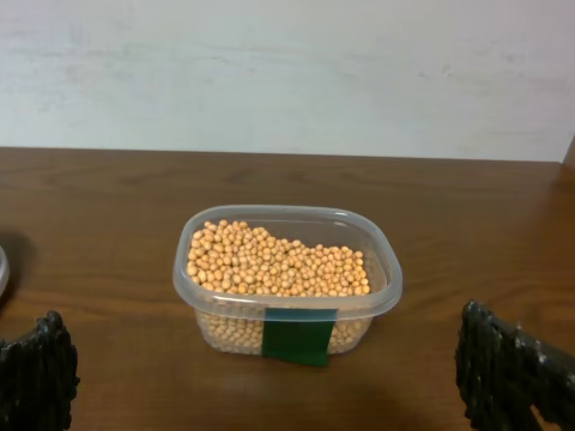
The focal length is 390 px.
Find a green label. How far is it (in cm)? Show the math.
Position in the image: (296, 340)
Opposite edges: (264, 332), (329, 337)
Span in pixels = √((329 - 264)² + (337 - 332)²) = 65 px
Real span ≈ 4.5 cm
Depth = focal length · real span / span in pixels = 390 · 4.5 / 65 = 27.0 cm
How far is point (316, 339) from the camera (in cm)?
26.9
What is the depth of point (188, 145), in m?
0.612
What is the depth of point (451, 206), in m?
0.506
